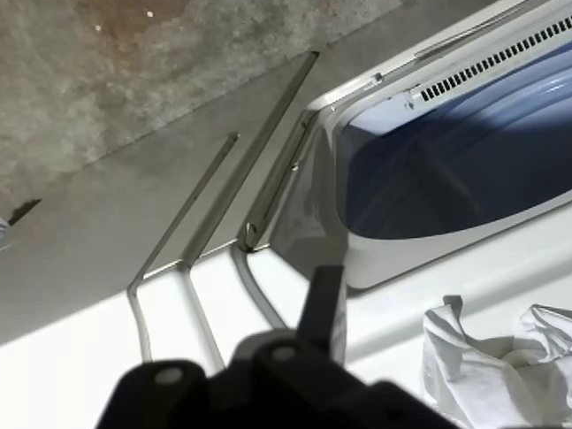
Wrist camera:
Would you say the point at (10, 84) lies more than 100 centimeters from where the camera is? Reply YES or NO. YES
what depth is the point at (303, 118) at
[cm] 94.7
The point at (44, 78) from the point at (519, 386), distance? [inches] 52.0
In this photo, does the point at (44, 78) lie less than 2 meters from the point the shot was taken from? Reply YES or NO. YES
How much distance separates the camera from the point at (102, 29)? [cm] 142.6
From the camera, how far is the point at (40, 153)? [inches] 63.9
